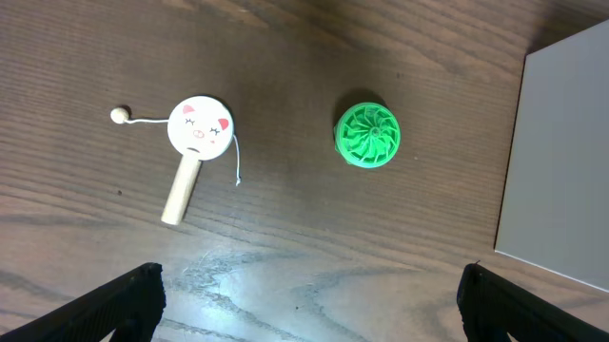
How far apart sideways are the gripper tips and the round white pig-face toy, and in what direction?
8.3 cm left
what's the side-to-side gap from the fingers to the green disc
4.7 cm right
Along the line the hand is pointing, how far ahead of the fingertips does the green disc lie?
roughly 15.9 cm
